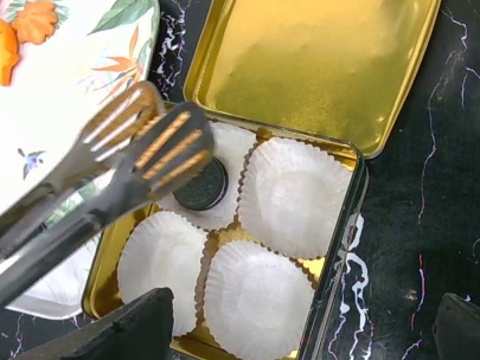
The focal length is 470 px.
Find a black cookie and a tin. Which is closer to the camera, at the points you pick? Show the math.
Black cookie: pixel (203, 187), depth ≈ 36.1 cm
Tin: pixel (338, 264), depth ≈ 32.3 cm
Compare the depths: 32.3 < 36.1
Closer to the camera: tin
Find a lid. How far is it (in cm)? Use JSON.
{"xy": [324, 37], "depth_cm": 36.4}
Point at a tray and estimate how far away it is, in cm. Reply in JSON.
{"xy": [50, 85], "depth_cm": 42.0}
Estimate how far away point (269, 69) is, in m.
0.37
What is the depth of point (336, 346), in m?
0.34
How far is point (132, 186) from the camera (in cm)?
24.6
